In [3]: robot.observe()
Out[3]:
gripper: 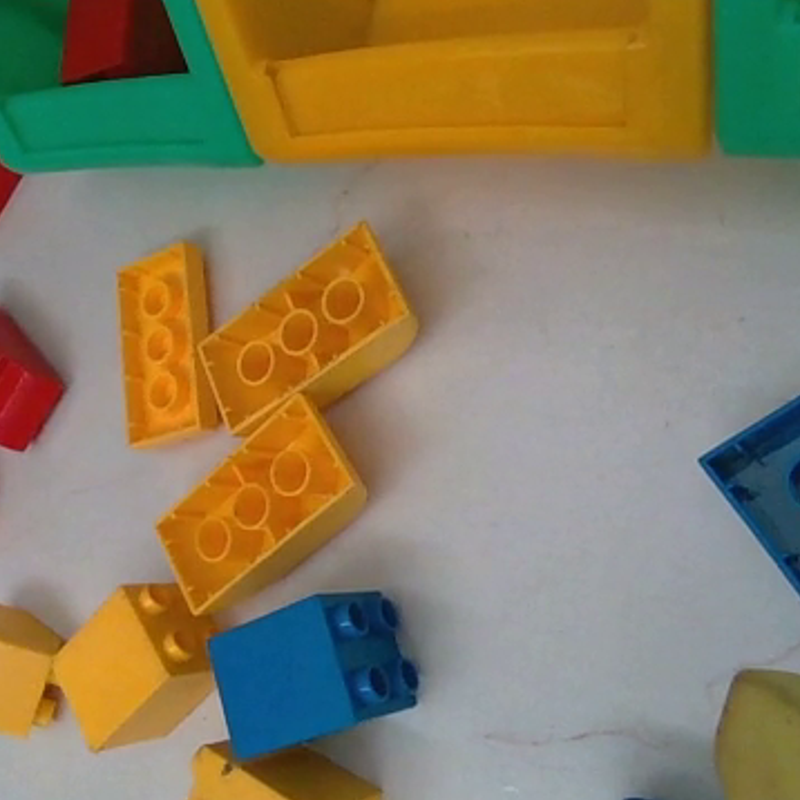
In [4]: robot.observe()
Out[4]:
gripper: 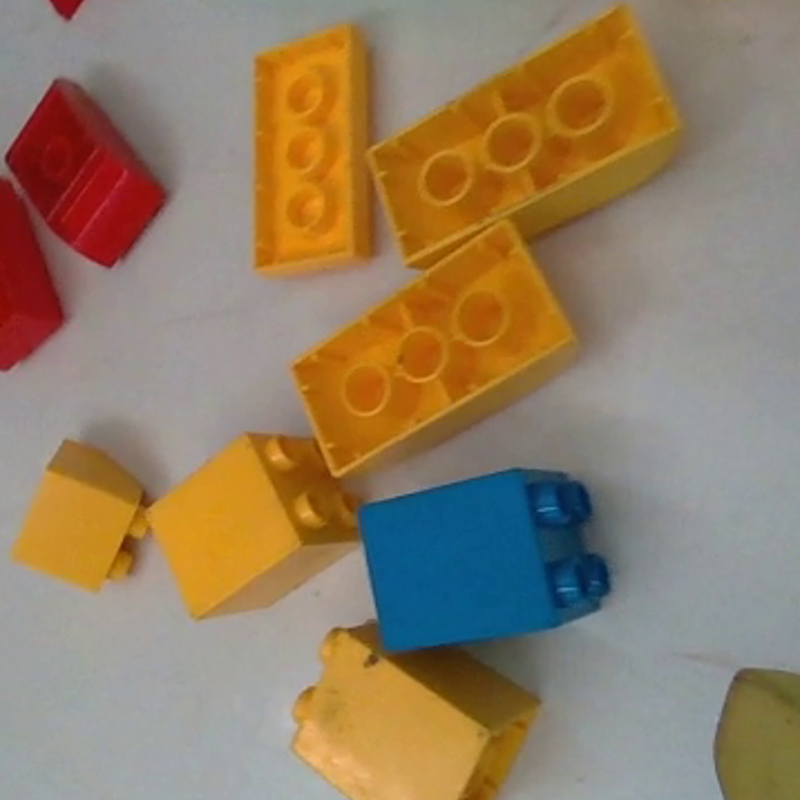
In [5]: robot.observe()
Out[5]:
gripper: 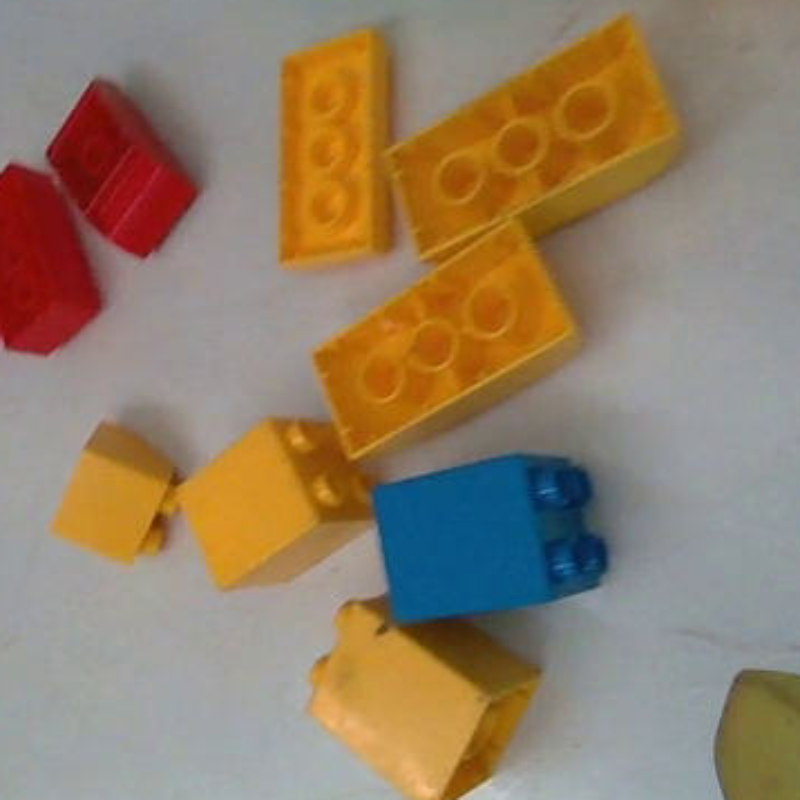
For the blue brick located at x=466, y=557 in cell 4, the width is 1.2 inches.
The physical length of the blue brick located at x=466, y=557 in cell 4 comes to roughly 1.8 inches.
